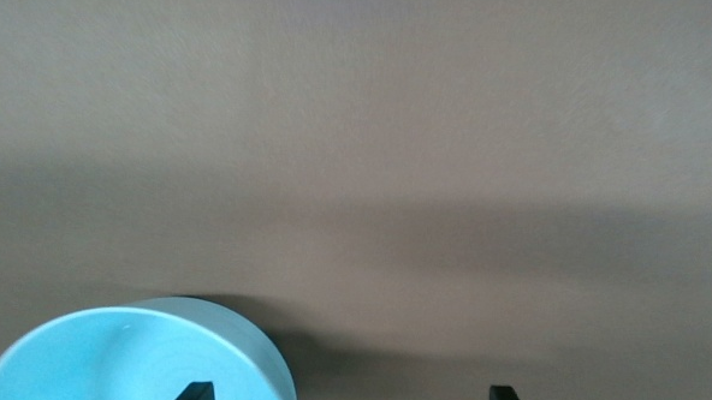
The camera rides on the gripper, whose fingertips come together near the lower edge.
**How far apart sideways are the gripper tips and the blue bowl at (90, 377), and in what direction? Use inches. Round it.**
Probably 5 inches left.

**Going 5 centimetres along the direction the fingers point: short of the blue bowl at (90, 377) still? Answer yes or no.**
No

